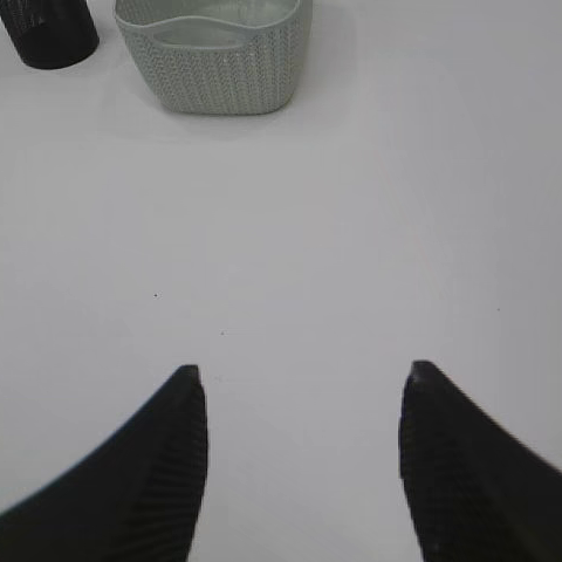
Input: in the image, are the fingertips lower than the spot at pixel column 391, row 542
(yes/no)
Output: No.
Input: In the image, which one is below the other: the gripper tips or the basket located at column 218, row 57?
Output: In the image, the gripper tips are below the basket located at column 218, row 57.
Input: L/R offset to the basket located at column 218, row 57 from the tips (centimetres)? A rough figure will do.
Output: Approximately 6cm to the left.
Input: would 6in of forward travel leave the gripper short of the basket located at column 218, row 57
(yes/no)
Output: yes
